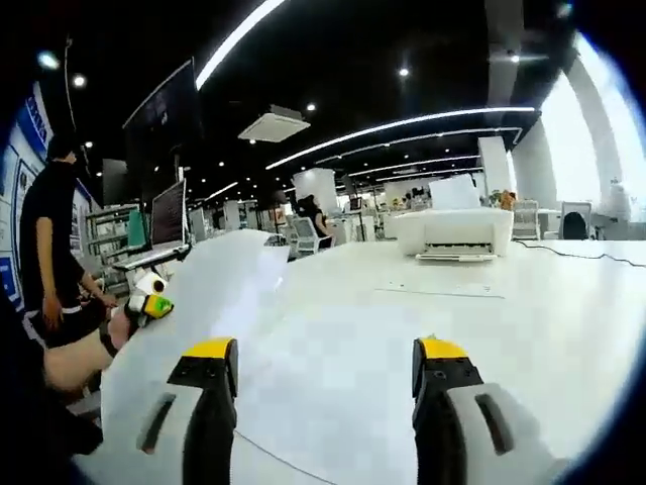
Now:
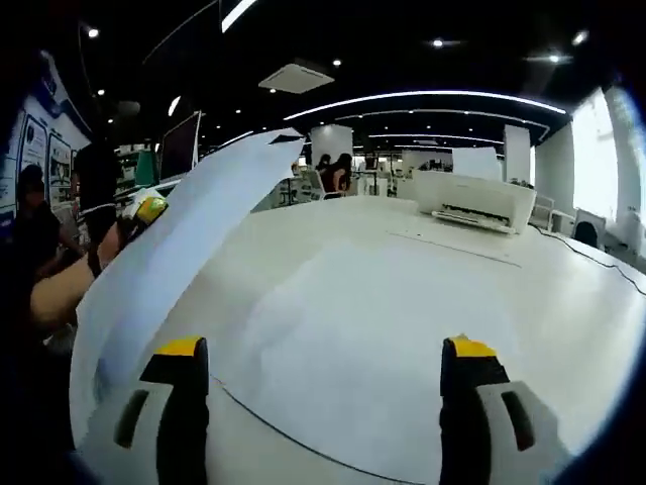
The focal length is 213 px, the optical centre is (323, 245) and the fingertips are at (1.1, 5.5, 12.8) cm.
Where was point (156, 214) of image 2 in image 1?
[164, 313]
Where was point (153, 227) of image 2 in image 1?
[164, 323]
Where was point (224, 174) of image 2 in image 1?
[221, 270]
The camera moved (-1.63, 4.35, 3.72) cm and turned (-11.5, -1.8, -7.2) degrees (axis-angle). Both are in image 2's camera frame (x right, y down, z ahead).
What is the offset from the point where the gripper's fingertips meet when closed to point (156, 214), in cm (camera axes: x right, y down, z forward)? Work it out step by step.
Same point in image 1: (164, 313)
Lens distortion: too large to triangulate
Estimated depth ≈ 16.5 cm
Right of the camera ≈ -16.9 cm
Down from the camera ≈ -3.1 cm
From the fingertips = (right, down, depth) − fingertips = (-16.9, -3.1, 16.5) − (1.1, 5.5, 12.8) = (-18.0, -8.6, 3.7) cm
Between the fingers? no
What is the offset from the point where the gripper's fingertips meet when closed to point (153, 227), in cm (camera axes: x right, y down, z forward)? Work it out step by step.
Same point in image 1: (164, 323)
Lens distortion: too large to triangulate
Estimated depth ≈ 14.8 cm
Right of the camera ≈ -15.5 cm
Down from the camera ≈ -1.6 cm
From the fingertips = (right, down, depth) − fingertips = (-15.5, -1.6, 14.8) − (1.1, 5.5, 12.8) = (-16.6, -7.1, 2.0) cm
Between the fingers? no
